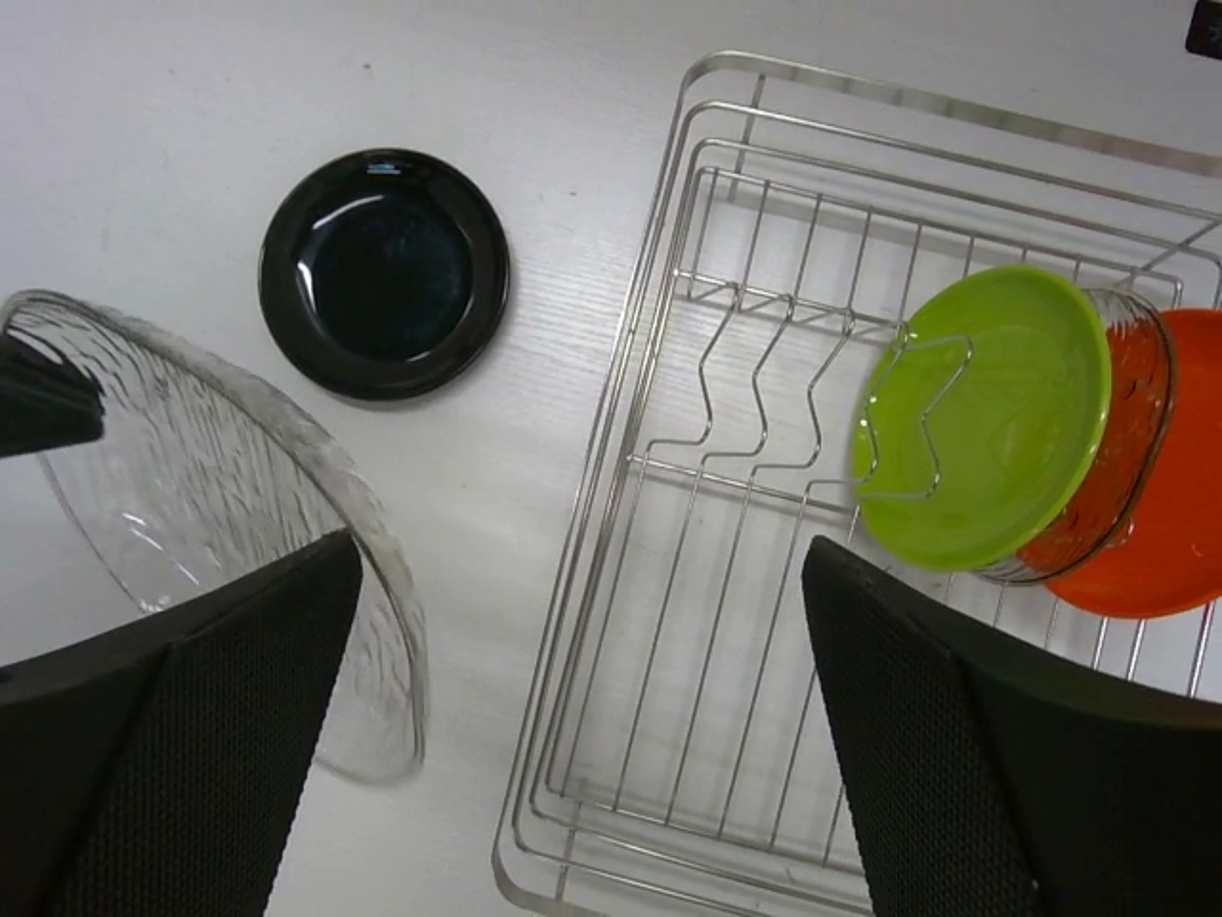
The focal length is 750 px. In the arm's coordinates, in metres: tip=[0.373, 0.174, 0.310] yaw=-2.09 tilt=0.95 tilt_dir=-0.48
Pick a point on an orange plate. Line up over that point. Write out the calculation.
Orange plate: pixel (1165, 572)
Spot straight below the gripper: (629, 530)
Offset right in the picture ≈ 0.241 m
Offset up in the picture ≈ -0.015 m
Picture right, in the arm's axes = (cos(yaw), sin(yaw)) = (cos(-2.09), sin(-2.09)) = (-0.496, -0.868)
Picture up, in the arm's axes = (-sin(yaw), cos(yaw)) = (0.868, -0.496)
Move = offset right × picture right + offset up × picture up = 0.241 × (-0.496, -0.868) + (-0.015) × (0.868, -0.496) = (-0.133, -0.202) m
Target = tip + move = (0.373, 0.174) + (-0.133, -0.202) = (0.240, -0.028) m
Length of the move = √((-0.133)² + (-0.202)²) = 0.242 m
Lined up before the move (within 0.02 m)? 0.242 ≥ 0.02, so no
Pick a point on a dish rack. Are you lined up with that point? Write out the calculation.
Dish rack: pixel (676, 788)
Spot straight below the gripper: (629, 530)
Offset right in the picture ≈ 0.028 m
Offset up in the picture ≈ -0.150 m
Picture right, in the arm's axes = (cos(yaw), sin(yaw)) = (cos(-2.09), sin(-2.09)) = (-0.496, -0.868)
Picture up, in the arm's axes = (-sin(yaw), cos(yaw)) = (0.868, -0.496)
Move = offset right × picture right + offset up × picture up = 0.028 × (-0.496, -0.868) + (-0.150) × (0.868, -0.496) = (-0.144, 0.050) m
Target = tip + move = (0.373, 0.174) + (-0.144, 0.050) = (0.229, 0.224) m
Length of the move = √((-0.144)² + 0.050²) = 0.152 m
Lined up (within 0.02 m)? 0.152 ≥ 0.02, so no
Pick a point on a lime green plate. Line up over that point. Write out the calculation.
Lime green plate: pixel (1016, 425)
Spot straight below the gripper: (629, 530)
Offset right in the picture ≈ 0.176 m
Offset up in the picture ≈ 0.050 m
Picture right, in the arm's axes = (cos(yaw), sin(yaw)) = (cos(-2.09), sin(-2.09)) = (-0.496, -0.868)
Picture up, in the arm's axes = (-sin(yaw), cos(yaw)) = (0.868, -0.496)
Move = offset right × picture right + offset up × picture up = 0.176 × (-0.496, -0.868) + 0.050 × (0.868, -0.496) = (-0.044, -0.178) m
Target = tip + move = (0.373, 0.174) + (-0.044, -0.178) = (0.329, -0.004) m
Length of the move = √((-0.044)² + (-0.178)²) = 0.183 m
Lined up before the move (within 0.02 m)? 0.183 ≥ 0.02, so no
